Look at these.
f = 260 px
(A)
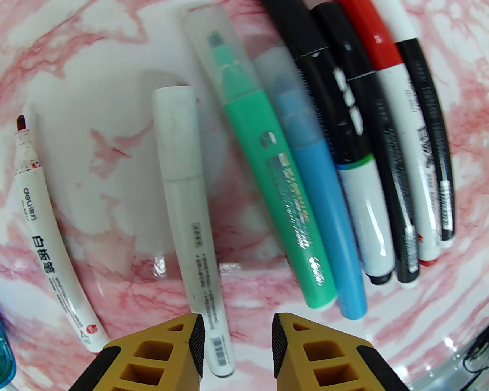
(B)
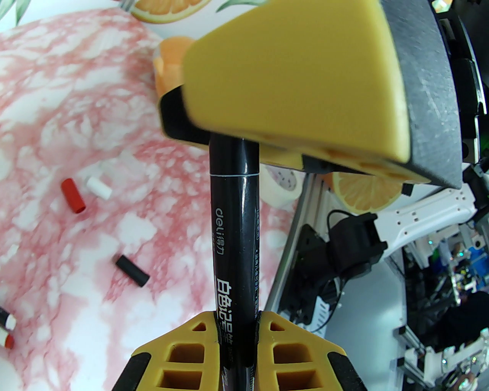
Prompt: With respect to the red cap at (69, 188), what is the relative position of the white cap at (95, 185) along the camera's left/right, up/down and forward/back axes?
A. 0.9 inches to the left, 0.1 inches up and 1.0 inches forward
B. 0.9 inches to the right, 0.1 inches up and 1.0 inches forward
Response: B. 0.9 inches to the right, 0.1 inches up and 1.0 inches forward

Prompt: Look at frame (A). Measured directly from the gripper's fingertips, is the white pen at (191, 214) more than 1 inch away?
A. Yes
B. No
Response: A. Yes

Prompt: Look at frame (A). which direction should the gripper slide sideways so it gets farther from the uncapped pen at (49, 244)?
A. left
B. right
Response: B. right

